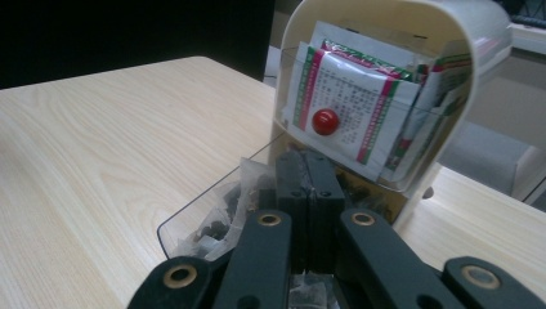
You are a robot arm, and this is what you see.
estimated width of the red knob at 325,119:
1.6 cm
